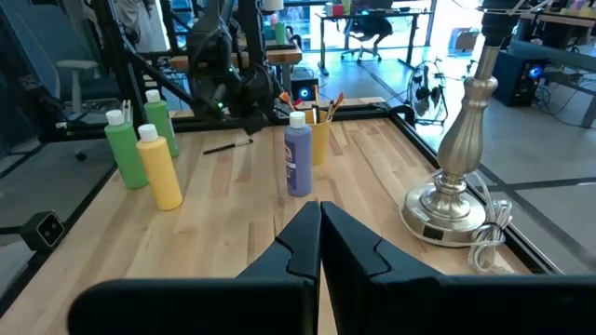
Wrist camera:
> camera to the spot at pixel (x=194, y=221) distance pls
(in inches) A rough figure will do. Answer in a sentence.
The spot at pixel (x=194, y=221) lies at roughly 21 in from the camera.
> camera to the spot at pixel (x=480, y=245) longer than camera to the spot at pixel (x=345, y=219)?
Yes.
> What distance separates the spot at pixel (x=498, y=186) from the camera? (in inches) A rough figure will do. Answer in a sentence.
The spot at pixel (x=498, y=186) lies at roughly 77 in from the camera.
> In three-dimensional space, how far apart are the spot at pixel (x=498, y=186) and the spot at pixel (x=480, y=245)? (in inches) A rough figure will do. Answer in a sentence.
A straight line from the spot at pixel (x=498, y=186) to the spot at pixel (x=480, y=245) would be 73 in long.
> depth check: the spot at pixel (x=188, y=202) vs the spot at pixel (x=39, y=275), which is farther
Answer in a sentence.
Comparing the spot at pixel (x=39, y=275) and the spot at pixel (x=188, y=202), the more distant object is the spot at pixel (x=188, y=202).
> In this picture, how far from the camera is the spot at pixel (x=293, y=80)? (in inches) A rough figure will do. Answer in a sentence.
The spot at pixel (x=293, y=80) appears at a camera distance of 83 in.
